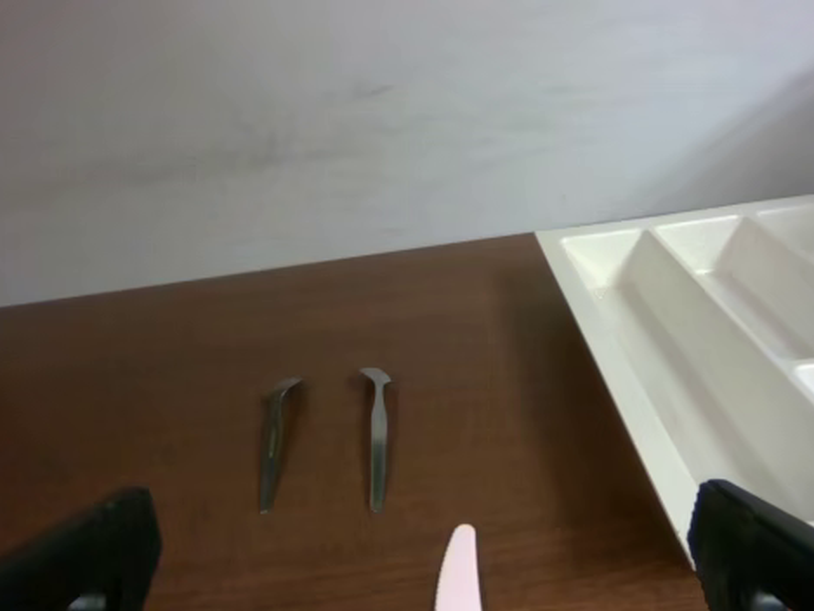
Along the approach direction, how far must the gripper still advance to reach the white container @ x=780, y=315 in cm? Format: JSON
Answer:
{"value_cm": 29.8}
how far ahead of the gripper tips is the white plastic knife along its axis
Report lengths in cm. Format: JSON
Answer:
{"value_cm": 11.2}
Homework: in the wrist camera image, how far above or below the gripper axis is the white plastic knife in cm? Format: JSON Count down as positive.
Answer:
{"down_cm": 16.2}
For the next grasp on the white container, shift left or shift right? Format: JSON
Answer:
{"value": "right"}
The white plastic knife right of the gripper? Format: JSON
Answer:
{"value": true}
